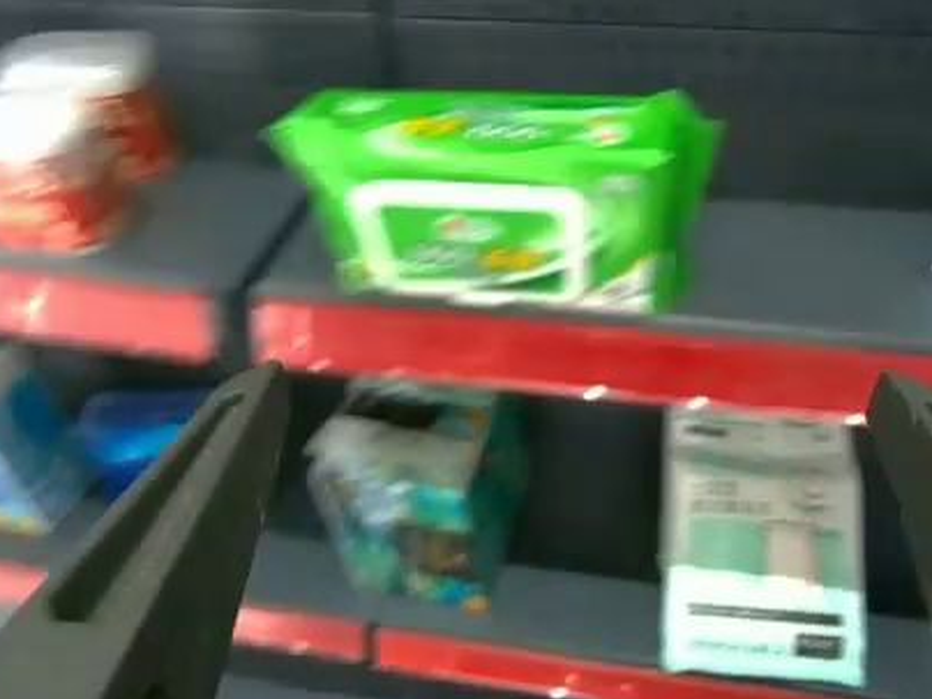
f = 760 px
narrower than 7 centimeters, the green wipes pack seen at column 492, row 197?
no

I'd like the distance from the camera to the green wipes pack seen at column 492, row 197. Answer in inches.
14.1 inches

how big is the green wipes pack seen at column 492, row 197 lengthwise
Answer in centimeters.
19.3 centimeters

